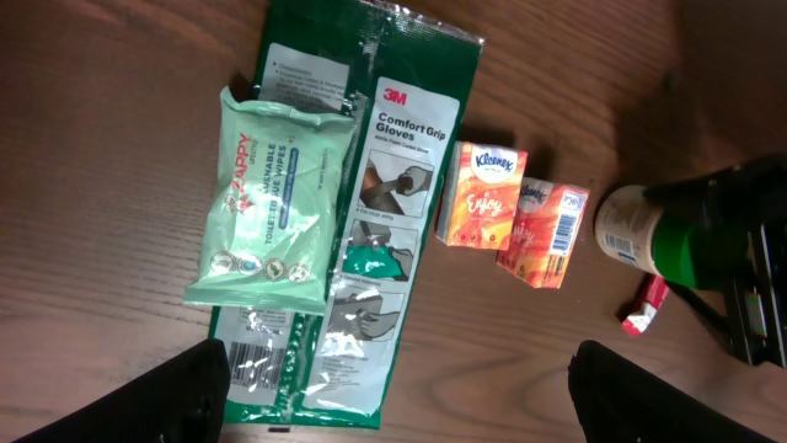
Input: If a level laser beam moves downward across the image from its top, which of the green glove pack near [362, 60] or the barcode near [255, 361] does it cross first? Answer in JSON.
Output: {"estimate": "the green glove pack"}
Input: From the wrist camera's view, which side of the barcode faces away from the gripper: left or right? Answer in JSON.
Output: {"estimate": "left"}
